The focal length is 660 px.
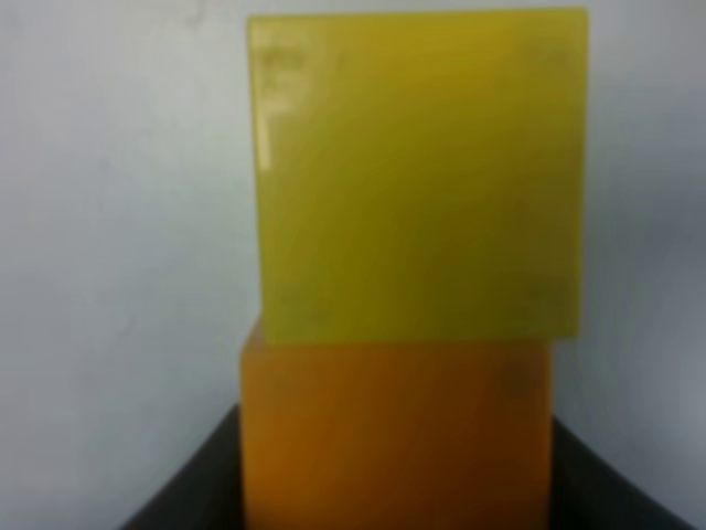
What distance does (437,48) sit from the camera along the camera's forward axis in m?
0.08

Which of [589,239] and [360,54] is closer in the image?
[360,54]

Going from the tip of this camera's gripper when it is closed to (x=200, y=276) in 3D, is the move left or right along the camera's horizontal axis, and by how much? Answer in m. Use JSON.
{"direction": "left", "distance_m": 0.033}

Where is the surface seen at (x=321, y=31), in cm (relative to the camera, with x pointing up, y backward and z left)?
(2.8, -8.0, 0.3)

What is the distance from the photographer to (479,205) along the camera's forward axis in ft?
0.28

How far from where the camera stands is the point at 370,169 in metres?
0.08

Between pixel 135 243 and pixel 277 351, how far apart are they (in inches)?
2.00

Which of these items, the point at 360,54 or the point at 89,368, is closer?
the point at 360,54

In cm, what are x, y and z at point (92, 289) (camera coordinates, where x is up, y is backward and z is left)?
(-0.4, -12.7, 4.9)

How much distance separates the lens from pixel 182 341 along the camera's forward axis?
0.424ft

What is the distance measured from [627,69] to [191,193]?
0.276ft

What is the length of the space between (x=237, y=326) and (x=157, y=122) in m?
0.04

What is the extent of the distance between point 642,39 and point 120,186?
100mm

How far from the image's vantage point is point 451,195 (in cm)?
8.5

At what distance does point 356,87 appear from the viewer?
0.268 ft

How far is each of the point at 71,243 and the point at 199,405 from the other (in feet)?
0.13

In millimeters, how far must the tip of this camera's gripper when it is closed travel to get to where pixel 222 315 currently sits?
38

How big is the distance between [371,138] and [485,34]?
0.02m

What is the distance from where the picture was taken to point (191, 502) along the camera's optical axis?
0.09 m

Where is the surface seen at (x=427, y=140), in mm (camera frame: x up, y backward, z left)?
(16, -83, -10)

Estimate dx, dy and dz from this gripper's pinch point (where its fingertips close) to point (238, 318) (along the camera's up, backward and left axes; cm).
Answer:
(2.1, -0.9, 2.6)

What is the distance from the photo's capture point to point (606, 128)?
4.96 inches

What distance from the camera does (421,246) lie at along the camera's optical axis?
8.6 cm

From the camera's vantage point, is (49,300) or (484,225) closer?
(484,225)
